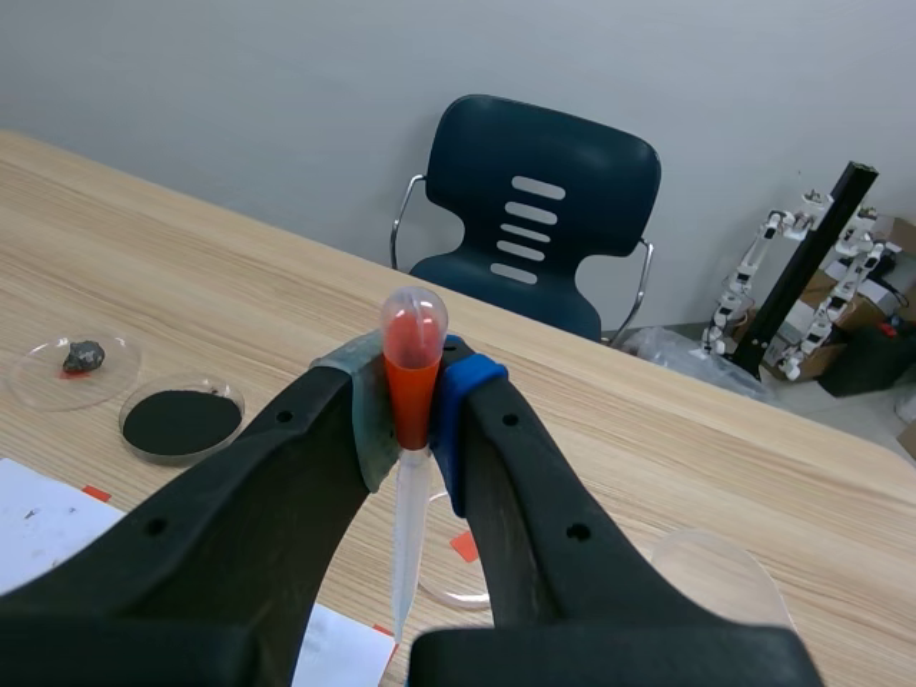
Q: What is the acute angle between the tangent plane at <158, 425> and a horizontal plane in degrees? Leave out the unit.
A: 4
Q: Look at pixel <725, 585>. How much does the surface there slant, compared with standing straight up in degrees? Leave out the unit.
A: 87
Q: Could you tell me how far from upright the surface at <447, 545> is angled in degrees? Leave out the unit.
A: 89
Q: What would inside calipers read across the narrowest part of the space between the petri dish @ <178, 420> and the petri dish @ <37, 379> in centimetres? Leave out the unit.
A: 1.4
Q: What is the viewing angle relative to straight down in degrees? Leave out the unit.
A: 51
